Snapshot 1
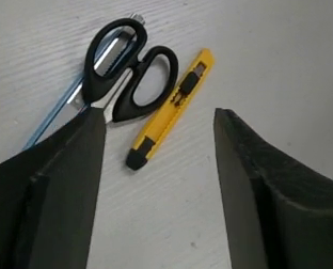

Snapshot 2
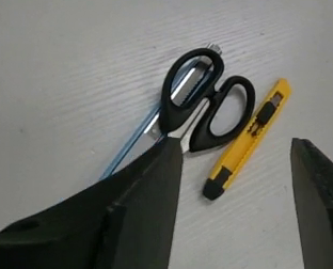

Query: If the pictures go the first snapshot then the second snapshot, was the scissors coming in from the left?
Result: yes
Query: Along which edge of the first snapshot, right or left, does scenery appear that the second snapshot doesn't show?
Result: right
